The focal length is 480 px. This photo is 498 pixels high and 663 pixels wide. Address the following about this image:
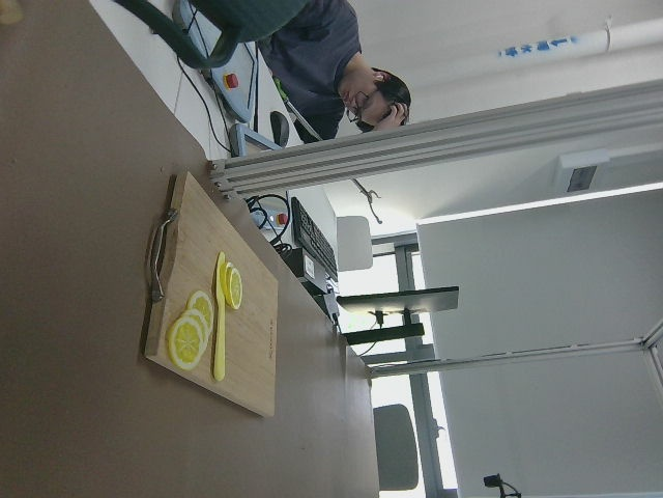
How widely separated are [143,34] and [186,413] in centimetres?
59.0

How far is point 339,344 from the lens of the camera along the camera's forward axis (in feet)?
4.449

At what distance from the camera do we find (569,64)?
2.474 meters

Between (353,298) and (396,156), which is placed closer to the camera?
(396,156)

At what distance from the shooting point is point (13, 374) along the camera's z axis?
1.137 feet

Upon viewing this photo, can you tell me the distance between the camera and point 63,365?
392 mm

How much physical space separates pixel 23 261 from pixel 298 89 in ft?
4.711

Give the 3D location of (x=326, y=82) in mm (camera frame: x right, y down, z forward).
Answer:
(-18, -594, 1691)

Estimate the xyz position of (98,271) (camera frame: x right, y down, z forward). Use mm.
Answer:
(-217, 18, 448)

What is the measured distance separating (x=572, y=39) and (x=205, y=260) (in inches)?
98.18

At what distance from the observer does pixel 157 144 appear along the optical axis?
0.578 meters

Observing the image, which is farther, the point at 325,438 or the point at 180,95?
the point at 325,438

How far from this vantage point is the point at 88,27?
0.481 metres

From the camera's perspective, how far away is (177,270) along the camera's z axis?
551mm

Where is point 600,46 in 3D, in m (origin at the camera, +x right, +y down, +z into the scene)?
(1.330, -1.020, 2.379)

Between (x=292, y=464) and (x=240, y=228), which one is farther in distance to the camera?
(x=292, y=464)

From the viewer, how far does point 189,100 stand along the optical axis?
899 mm

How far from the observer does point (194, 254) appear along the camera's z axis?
594 mm

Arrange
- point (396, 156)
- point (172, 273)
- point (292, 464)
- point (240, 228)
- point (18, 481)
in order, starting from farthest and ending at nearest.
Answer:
point (292, 464) > point (240, 228) > point (396, 156) > point (172, 273) > point (18, 481)

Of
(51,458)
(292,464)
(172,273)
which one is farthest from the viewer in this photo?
(292,464)

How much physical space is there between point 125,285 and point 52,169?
0.430ft

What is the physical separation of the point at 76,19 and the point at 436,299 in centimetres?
106.2

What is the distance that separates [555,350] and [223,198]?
1.282m
